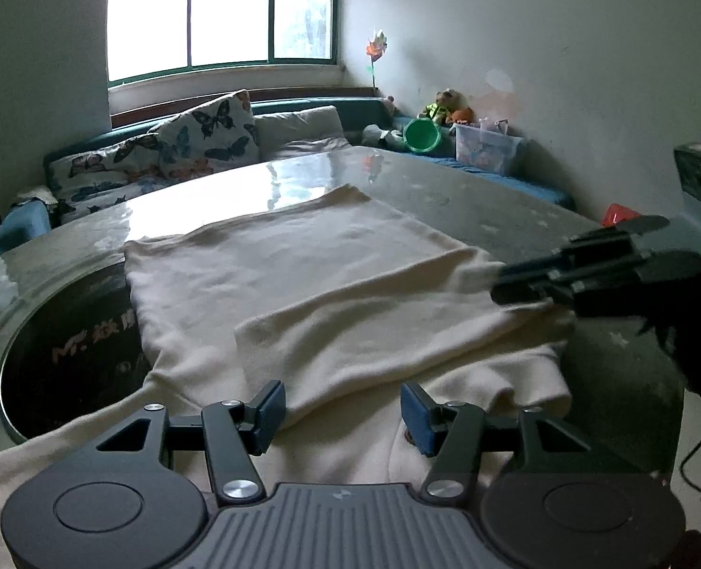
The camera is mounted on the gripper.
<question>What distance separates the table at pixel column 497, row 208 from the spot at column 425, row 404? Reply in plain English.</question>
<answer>The distance separating the table at pixel column 497, row 208 and the spot at column 425, row 404 is roughly 41.7 centimetres.</answer>
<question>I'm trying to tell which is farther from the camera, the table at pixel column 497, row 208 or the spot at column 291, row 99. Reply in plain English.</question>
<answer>Comparing the table at pixel column 497, row 208 with the spot at column 291, row 99, the object at greater depth is the spot at column 291, row 99.</answer>
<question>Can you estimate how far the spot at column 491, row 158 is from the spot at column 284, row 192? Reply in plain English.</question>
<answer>A string stretched from the spot at column 284, row 192 to the spot at column 491, row 158 would measure 178.8 centimetres.</answer>
